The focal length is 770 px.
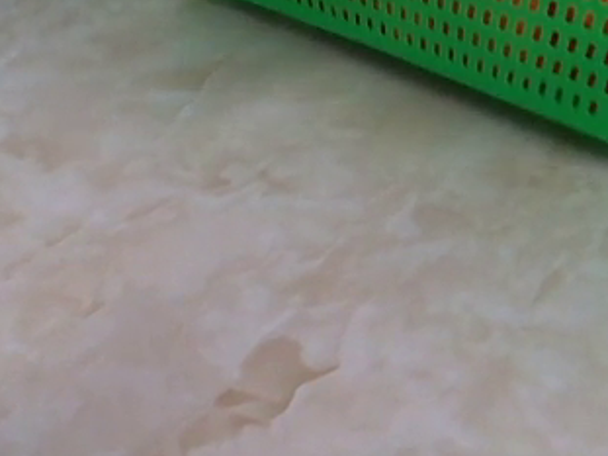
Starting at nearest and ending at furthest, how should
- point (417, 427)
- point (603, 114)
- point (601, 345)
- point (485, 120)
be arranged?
point (417, 427) < point (601, 345) < point (603, 114) < point (485, 120)

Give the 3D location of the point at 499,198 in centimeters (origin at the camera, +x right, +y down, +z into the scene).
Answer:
(8.1, -1.1, 34.2)

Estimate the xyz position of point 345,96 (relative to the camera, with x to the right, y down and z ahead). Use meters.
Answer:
(0.019, -0.064, 0.397)

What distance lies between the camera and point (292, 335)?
0.937ft

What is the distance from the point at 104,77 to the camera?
0.411m

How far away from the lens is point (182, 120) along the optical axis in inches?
15.05

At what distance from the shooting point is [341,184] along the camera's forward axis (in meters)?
0.347

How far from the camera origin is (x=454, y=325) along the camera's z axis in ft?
0.952

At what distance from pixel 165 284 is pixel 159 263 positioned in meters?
0.012

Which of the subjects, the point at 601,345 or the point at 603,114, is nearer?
the point at 601,345

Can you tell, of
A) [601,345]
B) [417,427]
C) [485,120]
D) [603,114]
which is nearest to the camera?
[417,427]

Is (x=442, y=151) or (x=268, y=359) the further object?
(x=442, y=151)

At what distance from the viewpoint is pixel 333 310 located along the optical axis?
0.968 feet

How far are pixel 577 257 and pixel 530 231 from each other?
2.1 cm

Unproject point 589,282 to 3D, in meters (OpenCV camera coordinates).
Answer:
(0.107, 0.022, 0.307)

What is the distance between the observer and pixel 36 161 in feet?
1.181

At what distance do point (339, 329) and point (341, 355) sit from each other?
1.2 cm

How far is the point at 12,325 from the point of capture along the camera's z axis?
286 mm

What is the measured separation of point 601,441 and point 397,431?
6.5cm

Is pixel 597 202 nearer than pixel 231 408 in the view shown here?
No

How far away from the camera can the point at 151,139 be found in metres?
0.372

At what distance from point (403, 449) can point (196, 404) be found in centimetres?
7.2

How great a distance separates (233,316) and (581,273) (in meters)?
0.135
